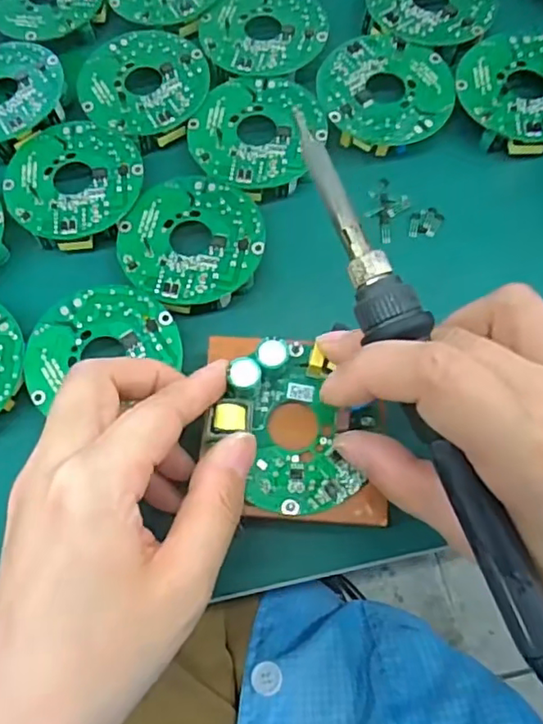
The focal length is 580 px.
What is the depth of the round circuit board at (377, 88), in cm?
28.5
